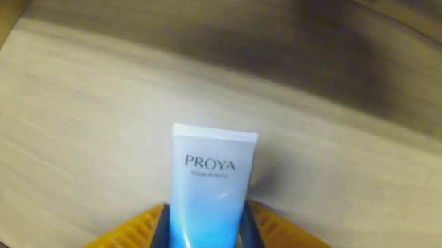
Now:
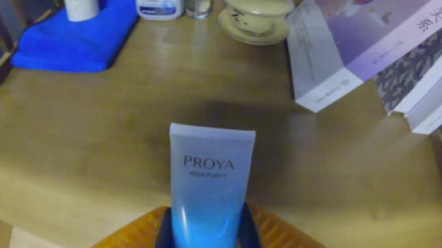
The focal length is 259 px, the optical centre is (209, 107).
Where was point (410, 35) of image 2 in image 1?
out of view
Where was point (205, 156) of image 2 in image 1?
moved
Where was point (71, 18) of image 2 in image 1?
out of view
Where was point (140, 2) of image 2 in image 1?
out of view
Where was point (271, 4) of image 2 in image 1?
out of view
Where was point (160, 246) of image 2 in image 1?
on the gripper
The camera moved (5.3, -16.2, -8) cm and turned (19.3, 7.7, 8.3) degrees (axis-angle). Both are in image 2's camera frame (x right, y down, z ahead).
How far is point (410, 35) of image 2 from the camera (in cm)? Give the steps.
In image 1: out of view, so can't triangulate
Depth by eye ≈ 13.8 cm
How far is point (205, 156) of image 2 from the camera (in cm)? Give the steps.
In image 1: it moved, so can't triangulate
Depth by eye ≈ 12.5 cm
